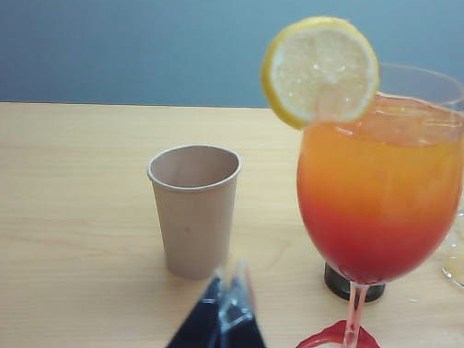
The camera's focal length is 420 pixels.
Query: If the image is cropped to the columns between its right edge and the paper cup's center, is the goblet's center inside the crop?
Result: Yes
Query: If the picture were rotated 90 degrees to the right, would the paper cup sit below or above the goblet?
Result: Above
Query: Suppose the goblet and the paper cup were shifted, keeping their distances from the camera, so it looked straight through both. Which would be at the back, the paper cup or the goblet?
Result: The paper cup
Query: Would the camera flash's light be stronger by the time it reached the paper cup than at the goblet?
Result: No
